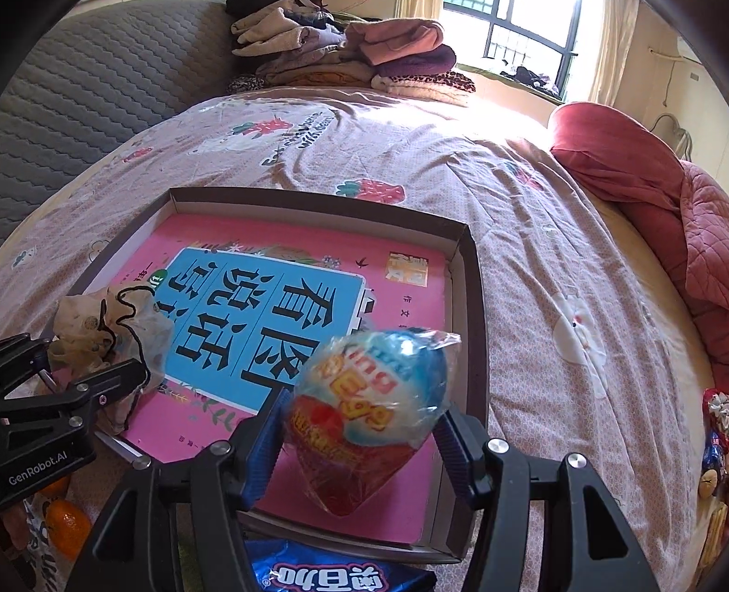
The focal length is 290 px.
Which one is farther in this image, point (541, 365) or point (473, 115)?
point (473, 115)

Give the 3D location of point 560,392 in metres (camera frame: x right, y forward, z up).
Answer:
(0.135, 0.152, -0.063)

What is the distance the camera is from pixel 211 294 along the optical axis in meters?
0.18

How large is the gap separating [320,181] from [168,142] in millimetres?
391

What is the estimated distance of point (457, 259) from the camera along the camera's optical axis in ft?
0.71

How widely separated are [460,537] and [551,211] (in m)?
0.40

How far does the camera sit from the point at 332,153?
35.4 centimetres

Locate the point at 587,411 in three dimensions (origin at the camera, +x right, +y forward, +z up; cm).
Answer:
(15.2, 13.7, -7.4)

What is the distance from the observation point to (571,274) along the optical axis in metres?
0.24

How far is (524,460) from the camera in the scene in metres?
0.06

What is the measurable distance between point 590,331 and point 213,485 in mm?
276

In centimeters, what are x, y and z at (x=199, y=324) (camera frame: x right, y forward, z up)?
(-10.9, 16.4, -1.7)

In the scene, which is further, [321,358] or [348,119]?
[348,119]

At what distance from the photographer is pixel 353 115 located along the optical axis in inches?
18.61

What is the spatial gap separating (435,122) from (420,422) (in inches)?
23.54

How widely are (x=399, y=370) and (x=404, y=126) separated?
50.3 centimetres

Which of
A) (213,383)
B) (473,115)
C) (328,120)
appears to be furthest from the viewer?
(473,115)

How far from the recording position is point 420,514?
101 millimetres

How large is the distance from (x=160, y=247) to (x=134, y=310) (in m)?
0.12

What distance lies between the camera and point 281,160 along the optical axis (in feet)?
1.08

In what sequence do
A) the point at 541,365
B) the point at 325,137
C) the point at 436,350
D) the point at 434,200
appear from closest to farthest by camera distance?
the point at 436,350
the point at 541,365
the point at 434,200
the point at 325,137

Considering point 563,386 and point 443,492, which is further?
point 563,386

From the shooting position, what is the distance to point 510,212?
303 millimetres
